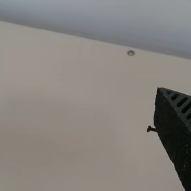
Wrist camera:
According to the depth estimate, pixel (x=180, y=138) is 0.098 m from the camera.
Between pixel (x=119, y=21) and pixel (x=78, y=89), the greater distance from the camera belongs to pixel (x=119, y=21).
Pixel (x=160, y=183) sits 0.341 m from the camera.
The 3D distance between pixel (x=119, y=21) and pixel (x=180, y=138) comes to 0.479 m.
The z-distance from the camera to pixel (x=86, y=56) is 0.508 m.
